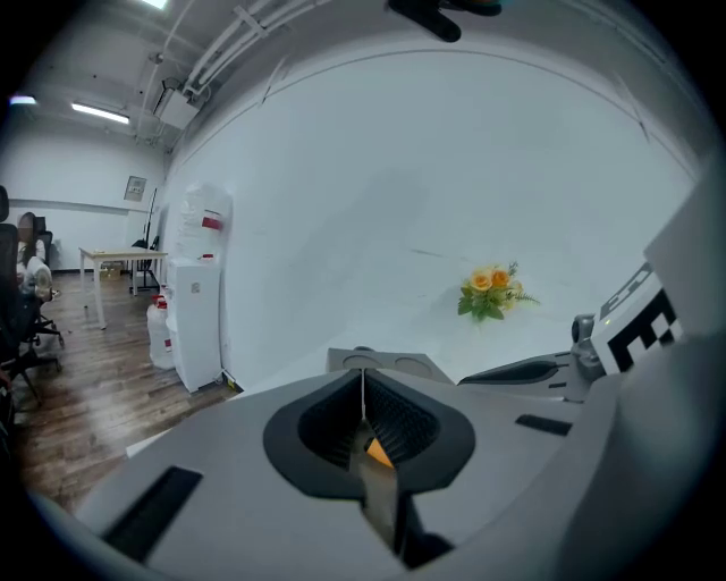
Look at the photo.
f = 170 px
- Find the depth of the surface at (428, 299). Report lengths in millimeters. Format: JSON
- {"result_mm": 484}
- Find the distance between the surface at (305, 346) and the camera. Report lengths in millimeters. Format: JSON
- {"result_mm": 663}
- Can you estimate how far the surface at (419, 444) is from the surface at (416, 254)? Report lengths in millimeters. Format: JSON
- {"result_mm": 481}
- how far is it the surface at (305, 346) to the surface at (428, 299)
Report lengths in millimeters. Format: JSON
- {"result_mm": 507}
